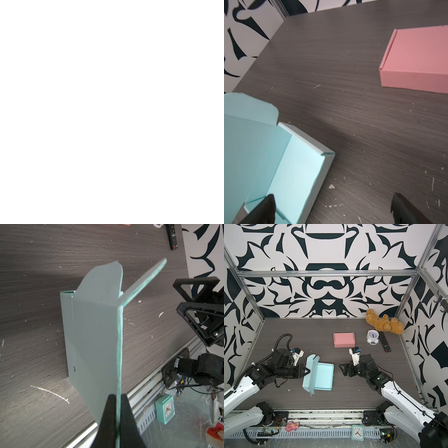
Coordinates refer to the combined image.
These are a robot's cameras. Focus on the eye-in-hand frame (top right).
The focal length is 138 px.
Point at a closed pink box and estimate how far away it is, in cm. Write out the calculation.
Position in the image: (440, 56)
Opposite edges: (435, 92), (443, 25)
Apparent span = sqrt((443 - 435)^2 + (92 - 25)^2) = 67 px
Physical span: about 10.9 cm
Depth = focal length * physical span / apparent span = 138 * 10.9 / 67 = 22.5 cm
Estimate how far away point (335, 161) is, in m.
0.262
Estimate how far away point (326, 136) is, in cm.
29.5
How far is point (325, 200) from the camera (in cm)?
23.9
